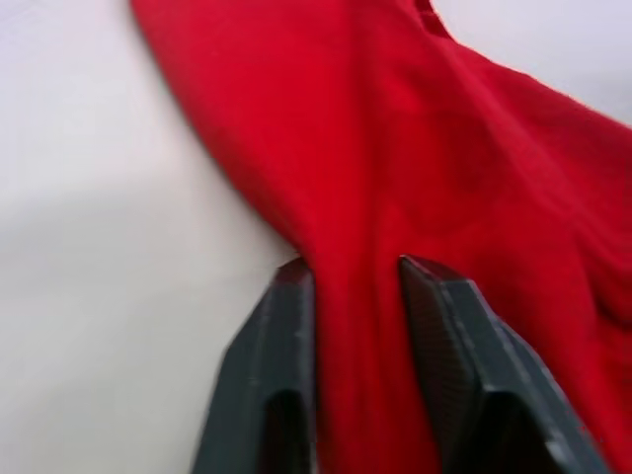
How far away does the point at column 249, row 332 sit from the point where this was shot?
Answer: 6.6 cm
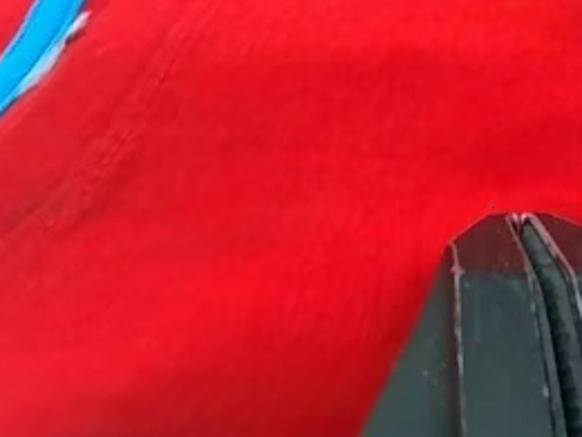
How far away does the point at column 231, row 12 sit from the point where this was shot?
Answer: 13.6 cm
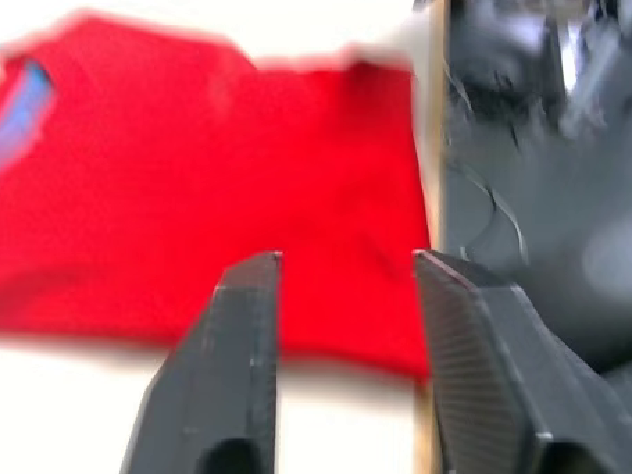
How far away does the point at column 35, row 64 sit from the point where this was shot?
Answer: 31.2 cm
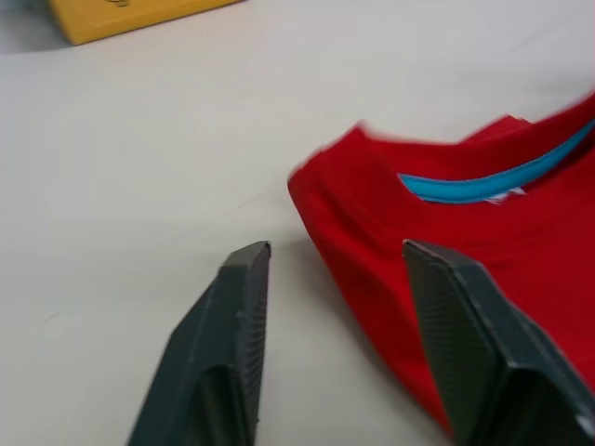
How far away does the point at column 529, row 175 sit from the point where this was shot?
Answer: 16.3 cm
